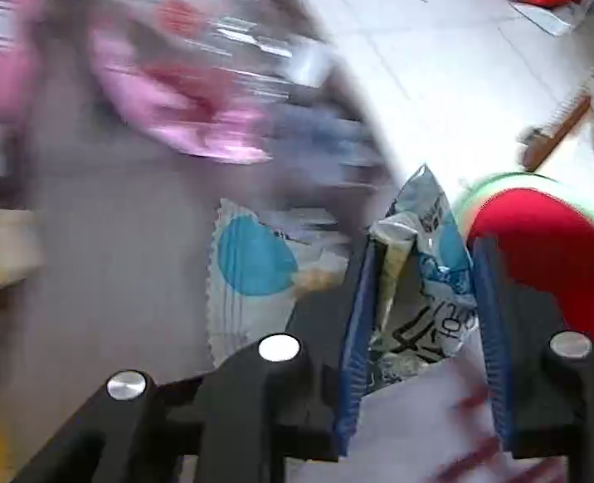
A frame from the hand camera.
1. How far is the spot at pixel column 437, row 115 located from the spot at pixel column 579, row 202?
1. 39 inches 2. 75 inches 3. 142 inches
1.
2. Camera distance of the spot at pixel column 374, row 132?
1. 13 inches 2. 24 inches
1.
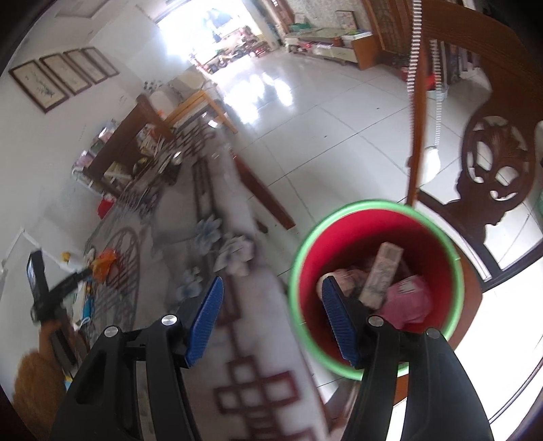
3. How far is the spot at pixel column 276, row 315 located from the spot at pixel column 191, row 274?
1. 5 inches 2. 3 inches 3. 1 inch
1.
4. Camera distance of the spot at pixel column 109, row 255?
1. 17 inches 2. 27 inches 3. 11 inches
1.
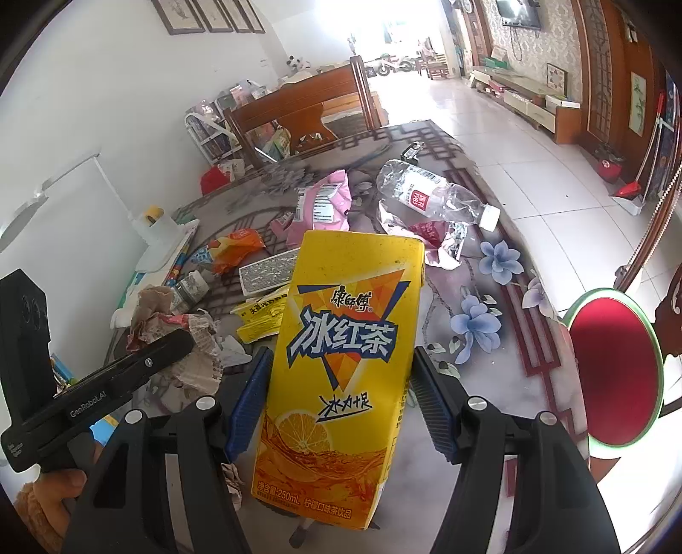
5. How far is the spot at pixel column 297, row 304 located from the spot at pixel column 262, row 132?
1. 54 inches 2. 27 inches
1.
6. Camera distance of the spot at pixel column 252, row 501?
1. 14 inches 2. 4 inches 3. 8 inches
3.
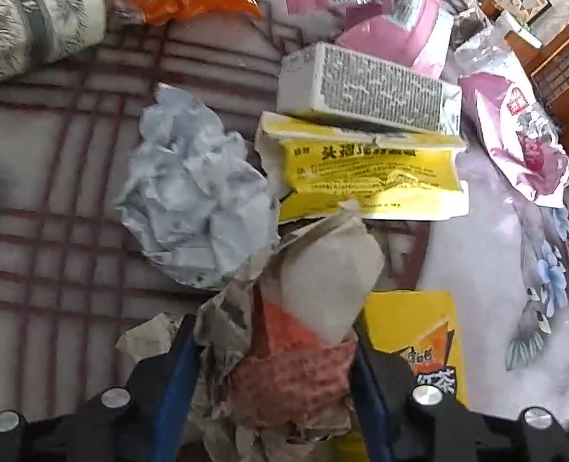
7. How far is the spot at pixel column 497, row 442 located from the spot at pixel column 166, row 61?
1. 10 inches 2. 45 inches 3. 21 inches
1.
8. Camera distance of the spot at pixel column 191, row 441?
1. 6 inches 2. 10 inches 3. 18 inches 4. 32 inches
1.
